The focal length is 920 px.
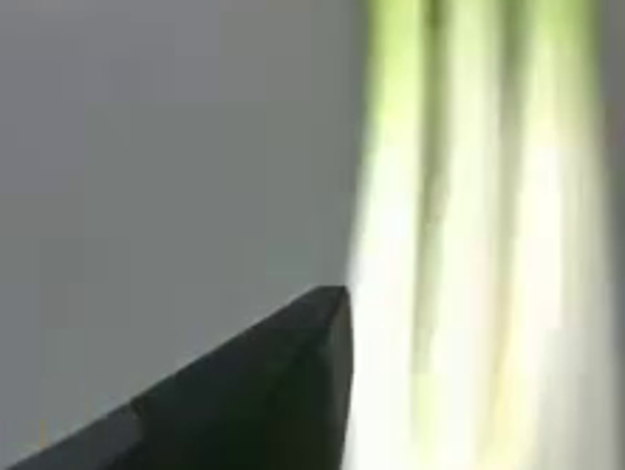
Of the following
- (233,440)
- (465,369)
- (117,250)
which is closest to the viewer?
(233,440)

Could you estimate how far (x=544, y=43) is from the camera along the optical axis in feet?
0.71

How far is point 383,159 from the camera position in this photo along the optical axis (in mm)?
214

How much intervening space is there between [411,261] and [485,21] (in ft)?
0.22

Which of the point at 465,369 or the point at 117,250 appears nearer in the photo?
the point at 465,369

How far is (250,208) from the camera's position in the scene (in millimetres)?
244

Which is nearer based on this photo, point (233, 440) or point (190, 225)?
point (233, 440)

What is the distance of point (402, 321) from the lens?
193 mm

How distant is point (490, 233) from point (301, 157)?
0.231 ft

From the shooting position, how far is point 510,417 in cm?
17.5

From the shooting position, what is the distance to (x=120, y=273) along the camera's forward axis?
24.0 centimetres

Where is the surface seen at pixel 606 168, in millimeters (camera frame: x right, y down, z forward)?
(80, -18, 240)

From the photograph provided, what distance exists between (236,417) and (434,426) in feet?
0.36

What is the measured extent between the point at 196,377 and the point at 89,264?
163 mm

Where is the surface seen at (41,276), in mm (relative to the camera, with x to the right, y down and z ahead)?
(-64, 9, 241)

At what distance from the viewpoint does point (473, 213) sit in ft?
0.64

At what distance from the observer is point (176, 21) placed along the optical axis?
0.27 m

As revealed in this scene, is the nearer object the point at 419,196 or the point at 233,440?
the point at 233,440

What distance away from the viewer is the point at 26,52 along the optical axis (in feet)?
0.88

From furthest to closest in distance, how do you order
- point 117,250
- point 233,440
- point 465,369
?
point 117,250 > point 465,369 > point 233,440

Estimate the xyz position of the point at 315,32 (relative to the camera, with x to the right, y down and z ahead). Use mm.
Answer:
(2, -58, 263)
